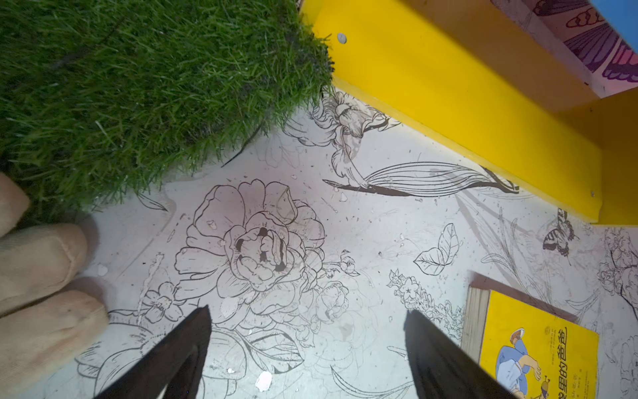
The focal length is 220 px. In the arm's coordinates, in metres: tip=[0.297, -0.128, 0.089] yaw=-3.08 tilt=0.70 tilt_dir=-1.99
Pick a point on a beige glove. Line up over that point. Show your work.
Beige glove: at (47, 331)
Where the gripper would land: (265, 282)
Error right in the picture: about -0.117 m
Error up in the picture: about -0.012 m
Picture right, in the arm's axes = (cos(yaw), sin(yaw)) = (cos(-3.08), sin(-3.08)) = (-0.998, -0.062)
Picture up, in the arm's axes = (-sin(yaw), cos(yaw)) = (0.062, -0.998)
Move = error right * picture right + error up * picture up = -0.117 * (-0.998, -0.062) + (-0.012) * (0.062, -0.998) = (0.116, 0.019) m
New position = tip + move = (0.297, -0.128) + (0.116, 0.019) = (0.413, -0.109) m
Length of the move = sqrt(0.116^2 + 0.019^2) = 0.118 m
Already lined up (within 0.02 m)? 0.118 >= 0.02, so no
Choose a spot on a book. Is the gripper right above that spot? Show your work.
Book: at (537, 352)
Where the gripper would land: (265, 282)
Error right in the picture: about 0.292 m
Error up in the picture: about -0.088 m
Picture right, in the arm's axes = (cos(yaw), sin(yaw)) = (cos(-3.08), sin(-3.08)) = (-0.998, -0.062)
Picture up, in the arm's axes = (-sin(yaw), cos(yaw)) = (0.062, -0.998)
Move = error right * picture right + error up * picture up = 0.292 * (-0.998, -0.062) + (-0.088) * (0.062, -0.998) = (-0.297, 0.070) m
New position = tip + move = (0.297, -0.128) + (-0.297, 0.070) = (0.000, -0.058) m
Length of the move = sqrt((-0.297)^2 + 0.070^2) = 0.305 m
Lined up (within 0.02 m)? 0.305 >= 0.02, so no
